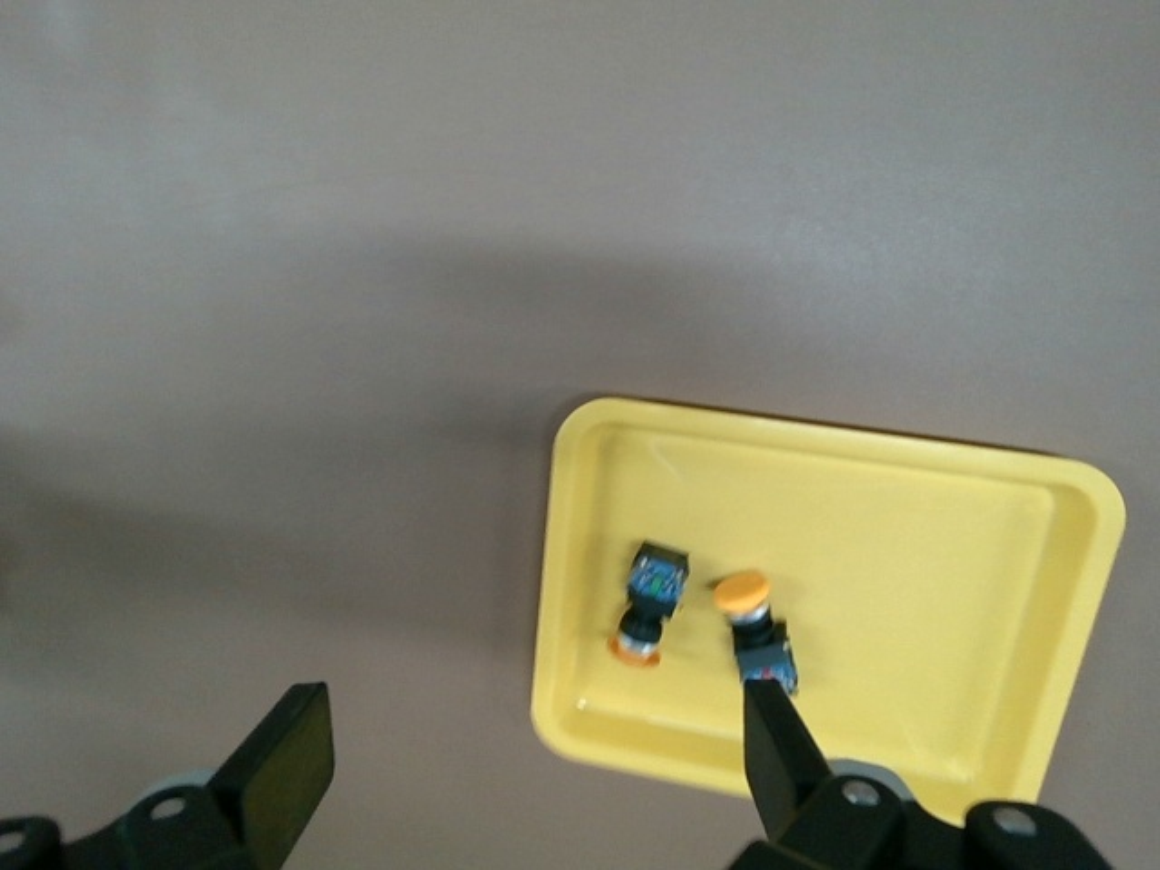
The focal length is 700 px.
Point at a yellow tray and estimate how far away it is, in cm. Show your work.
Location: (936, 570)
Edge pixels: (542, 577), (1083, 649)
Apparent size = √((1083 - 542)² + (649 - 577)²) = 546 px
Real size ≈ 33.8 cm
Distance from the camera = focal length · real size / apparent size = 700 · 33.8 / 546 = 43.3 cm
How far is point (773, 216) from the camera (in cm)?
41.4
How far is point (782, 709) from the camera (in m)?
0.13
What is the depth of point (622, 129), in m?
0.42
